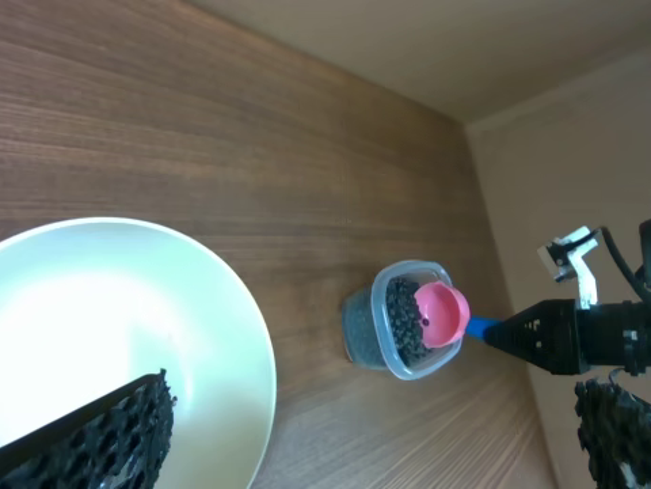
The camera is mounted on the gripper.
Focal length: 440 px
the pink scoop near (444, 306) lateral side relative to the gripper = right
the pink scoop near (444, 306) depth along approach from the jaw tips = 13.5 inches
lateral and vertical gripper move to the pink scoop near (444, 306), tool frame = right: 2.5 inches; down: 8.1 inches
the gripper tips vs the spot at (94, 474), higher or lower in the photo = higher
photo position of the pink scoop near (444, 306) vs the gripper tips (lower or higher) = higher
